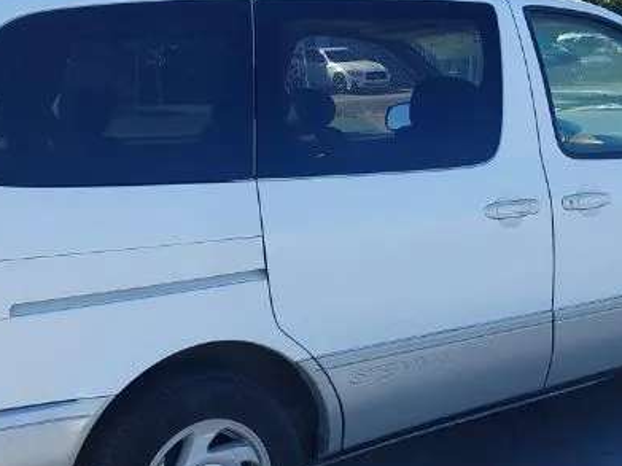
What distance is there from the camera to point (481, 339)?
3974 mm

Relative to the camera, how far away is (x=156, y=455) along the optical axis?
3.23 m

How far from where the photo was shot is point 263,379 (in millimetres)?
3594

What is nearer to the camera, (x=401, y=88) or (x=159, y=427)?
(x=159, y=427)

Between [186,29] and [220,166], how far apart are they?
0.44 meters

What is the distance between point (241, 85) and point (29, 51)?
678mm

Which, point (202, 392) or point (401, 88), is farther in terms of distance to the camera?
point (401, 88)

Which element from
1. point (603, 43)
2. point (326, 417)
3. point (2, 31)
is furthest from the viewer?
point (603, 43)

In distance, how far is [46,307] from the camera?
299cm

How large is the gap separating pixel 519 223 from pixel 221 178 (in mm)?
1224

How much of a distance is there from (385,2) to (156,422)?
1.68 meters

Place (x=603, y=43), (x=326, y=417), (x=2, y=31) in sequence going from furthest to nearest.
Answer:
(x=603, y=43) → (x=326, y=417) → (x=2, y=31)

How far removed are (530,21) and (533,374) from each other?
1334 mm

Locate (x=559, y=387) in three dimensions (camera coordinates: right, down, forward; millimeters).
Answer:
(986, 614, 4396)

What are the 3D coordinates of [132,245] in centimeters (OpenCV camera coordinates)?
(-50, 4, 313)

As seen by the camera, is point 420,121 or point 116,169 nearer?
point 116,169

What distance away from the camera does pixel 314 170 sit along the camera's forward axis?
3564mm

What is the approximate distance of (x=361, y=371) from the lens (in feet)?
12.1

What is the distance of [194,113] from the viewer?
3.39 metres

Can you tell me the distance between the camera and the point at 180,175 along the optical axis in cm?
329

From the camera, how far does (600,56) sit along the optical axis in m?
4.63

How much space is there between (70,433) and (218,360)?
567mm

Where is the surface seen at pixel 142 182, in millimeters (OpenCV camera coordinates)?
(-486, -145, 3210)
